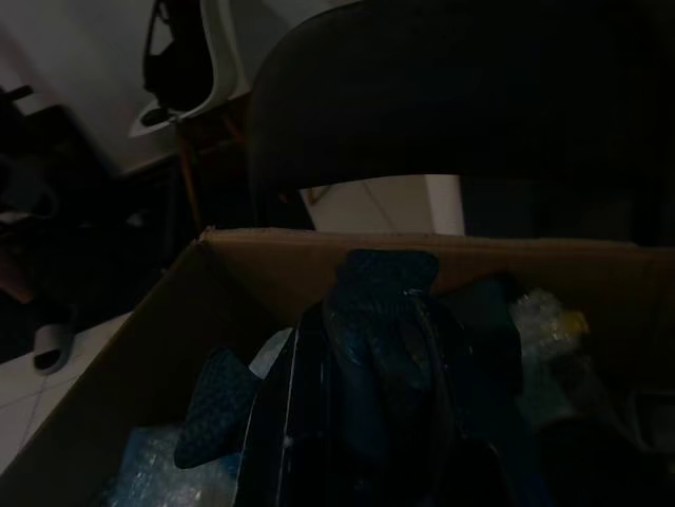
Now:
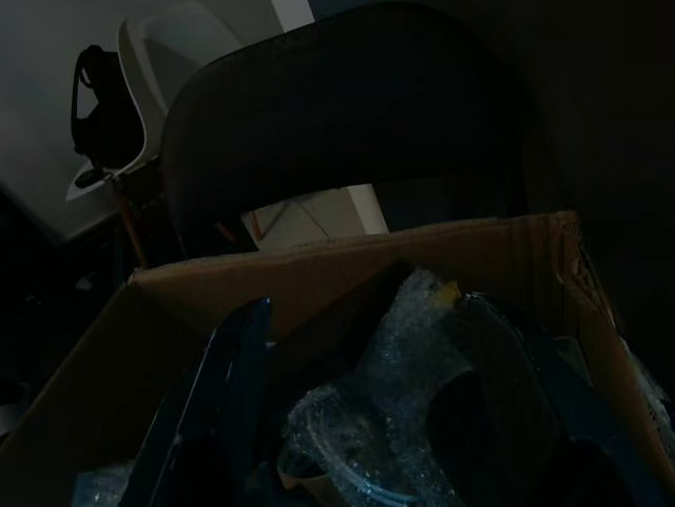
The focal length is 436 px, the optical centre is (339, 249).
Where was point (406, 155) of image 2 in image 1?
[523, 151]
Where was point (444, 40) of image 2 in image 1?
[603, 22]
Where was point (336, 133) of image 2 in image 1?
[446, 114]
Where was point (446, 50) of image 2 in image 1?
[602, 34]
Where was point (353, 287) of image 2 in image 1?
[443, 289]
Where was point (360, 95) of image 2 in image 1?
[483, 75]
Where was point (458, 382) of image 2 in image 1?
[566, 426]
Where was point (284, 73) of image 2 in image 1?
[399, 37]
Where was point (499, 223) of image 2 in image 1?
[639, 251]
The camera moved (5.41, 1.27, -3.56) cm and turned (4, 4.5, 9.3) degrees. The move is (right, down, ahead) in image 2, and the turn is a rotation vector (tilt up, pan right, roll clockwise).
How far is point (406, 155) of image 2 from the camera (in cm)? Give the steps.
In image 1: (523, 151)
Lens distortion: small
Corrected for the turn = (523, 151) rotated by (-4, -4.5, -9.3) degrees = (467, 160)
Parallax in x = 467 - 406 = 61 px
Pixels from centre = 467 - 339 = 128 px
Depth = (focal length × move right - pixels from centre × move ahead) / parallax = (436 × 5.41 - 128 × (-3.56)) / 61 = (2358.76 - (-455.68)) / 61 = 2814.44 / 61 = 46.1 cm
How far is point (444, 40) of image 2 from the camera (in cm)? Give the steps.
In image 1: (603, 22)
Lens distortion: small
Corrected for the turn = (603, 22) rotated by (-4, -4.5, -9.3) degrees = (516, 33)
Parallax in x = 516 - 444 = 72 px
Pixels from centre = 516 - 339 = 177 px
Depth = (focal length × move right - pixels from centre × move ahead) / parallax = (436 × 5.41 - 177 × (-3.56)) / 72 = (2358.76 - (-630.12)) / 72 = 2988.88 / 72 = 41.5 cm
